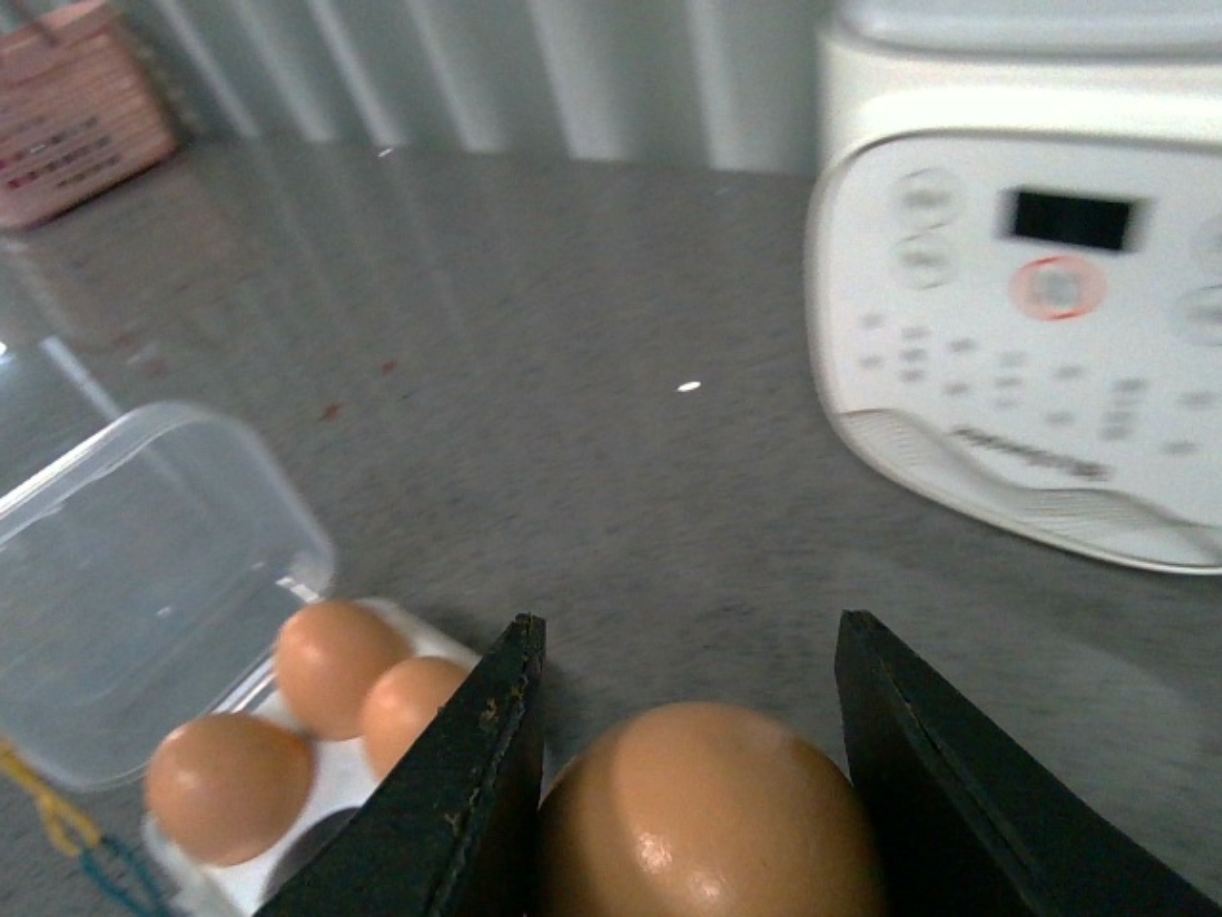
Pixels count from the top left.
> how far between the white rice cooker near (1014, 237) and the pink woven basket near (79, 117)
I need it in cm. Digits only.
104.0
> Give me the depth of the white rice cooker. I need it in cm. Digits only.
19.5
